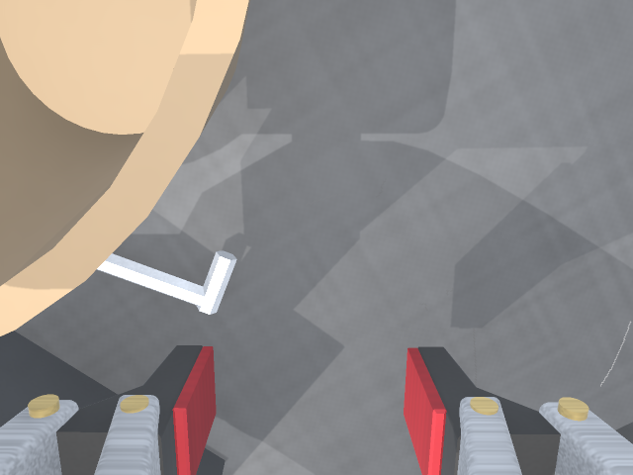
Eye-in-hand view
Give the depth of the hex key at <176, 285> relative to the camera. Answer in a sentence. The distance between the lens and the hex key at <176, 285> is 11.2 cm.
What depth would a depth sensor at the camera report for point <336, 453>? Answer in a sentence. The range from the camera to point <336, 453> is 13.1 cm.
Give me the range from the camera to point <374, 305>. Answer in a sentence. The depth of point <374, 305> is 11.9 cm.
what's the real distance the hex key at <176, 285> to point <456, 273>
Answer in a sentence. The direct distance between the hex key at <176, 285> and point <456, 273> works out to 6.8 cm.
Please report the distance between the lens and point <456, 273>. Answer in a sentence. Point <456, 273> sits 11.8 cm from the camera.
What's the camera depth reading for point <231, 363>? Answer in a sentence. The estimated depth of point <231, 363> from the camera is 12.3 cm.
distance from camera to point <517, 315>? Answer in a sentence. Point <517, 315> lies at roughly 12.2 cm from the camera.
